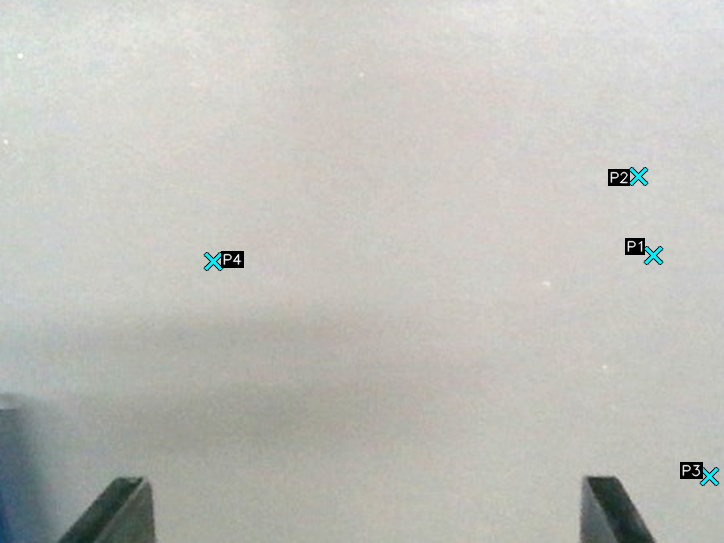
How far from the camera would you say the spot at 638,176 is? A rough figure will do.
0.56m.
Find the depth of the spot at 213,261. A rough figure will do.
0.61m.
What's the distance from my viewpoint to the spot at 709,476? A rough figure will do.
0.61m.
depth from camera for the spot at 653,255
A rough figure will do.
0.57m.
